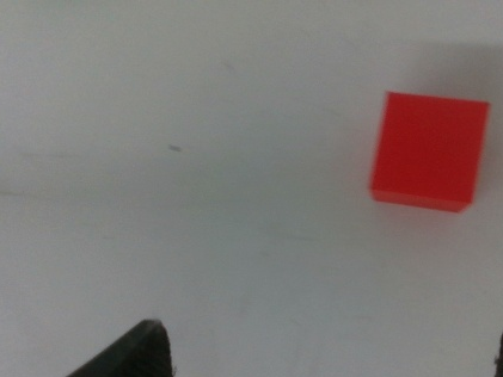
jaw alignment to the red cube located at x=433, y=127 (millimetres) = right: 54 and up: 20
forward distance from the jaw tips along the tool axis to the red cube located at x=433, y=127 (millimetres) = 156
